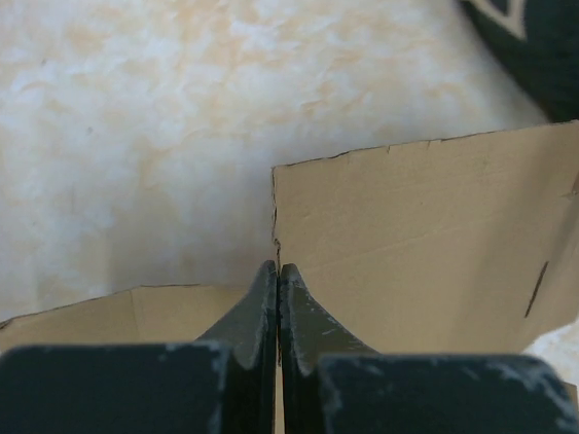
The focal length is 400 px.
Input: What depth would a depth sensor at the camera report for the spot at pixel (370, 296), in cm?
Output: About 23.8 cm
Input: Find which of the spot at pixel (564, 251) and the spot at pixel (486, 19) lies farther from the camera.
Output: The spot at pixel (486, 19)
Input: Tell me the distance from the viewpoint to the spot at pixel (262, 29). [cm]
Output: About 36.0 cm
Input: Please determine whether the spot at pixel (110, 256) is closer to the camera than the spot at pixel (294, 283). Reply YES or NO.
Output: NO
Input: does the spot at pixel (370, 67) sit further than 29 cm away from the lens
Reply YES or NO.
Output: YES
